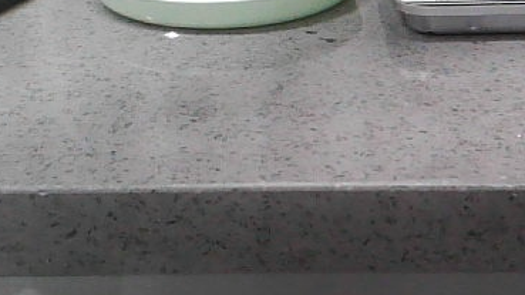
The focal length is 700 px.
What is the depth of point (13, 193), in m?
0.259
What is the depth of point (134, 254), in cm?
26.9
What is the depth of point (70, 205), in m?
0.261
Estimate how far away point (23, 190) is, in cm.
25.9
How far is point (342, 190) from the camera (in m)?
0.260
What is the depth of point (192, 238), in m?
0.266
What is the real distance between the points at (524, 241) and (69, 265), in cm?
17.6
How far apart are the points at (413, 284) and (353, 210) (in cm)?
5.9
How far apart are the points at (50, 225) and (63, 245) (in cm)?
1.0
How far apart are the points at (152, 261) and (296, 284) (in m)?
0.062
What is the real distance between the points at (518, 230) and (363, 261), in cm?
6.1
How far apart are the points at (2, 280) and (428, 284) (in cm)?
18.0
